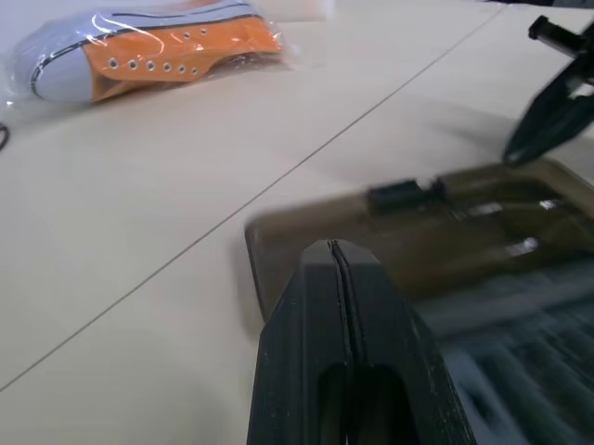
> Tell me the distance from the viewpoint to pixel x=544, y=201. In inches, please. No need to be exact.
8 in
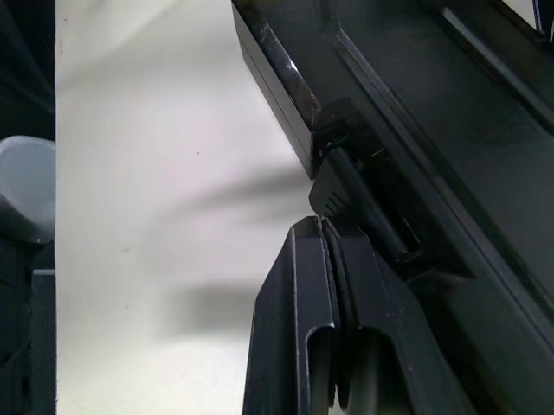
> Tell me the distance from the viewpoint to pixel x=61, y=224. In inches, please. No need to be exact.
5 in
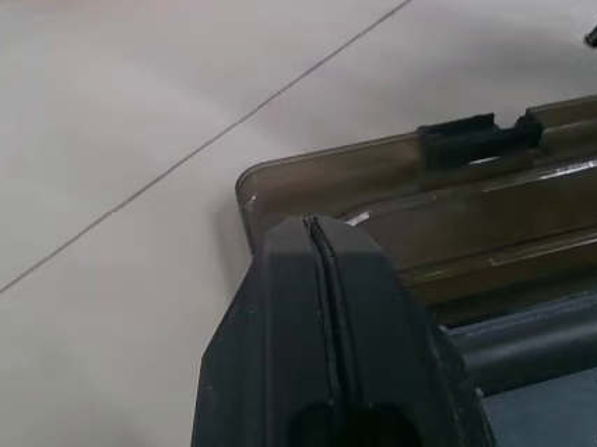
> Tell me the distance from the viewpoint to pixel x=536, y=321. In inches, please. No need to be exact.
6 in
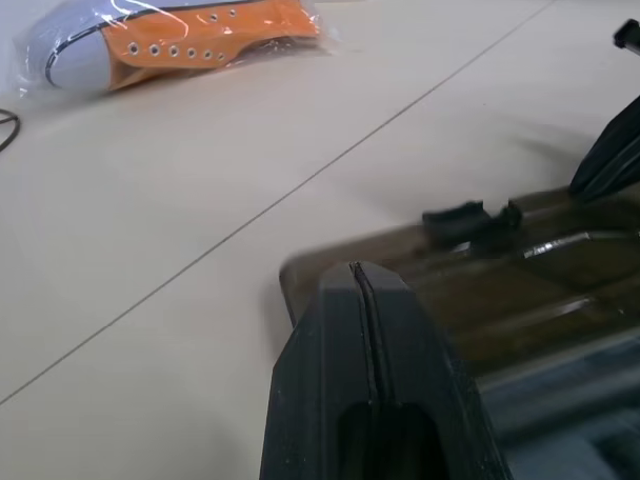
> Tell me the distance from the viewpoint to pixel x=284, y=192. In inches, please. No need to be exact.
10 in
